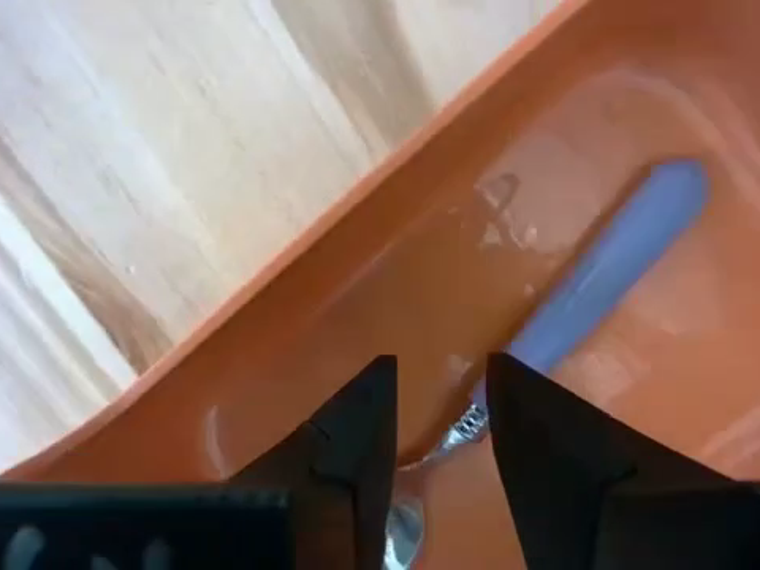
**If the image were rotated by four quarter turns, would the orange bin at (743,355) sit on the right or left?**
right

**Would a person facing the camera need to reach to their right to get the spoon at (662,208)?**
no

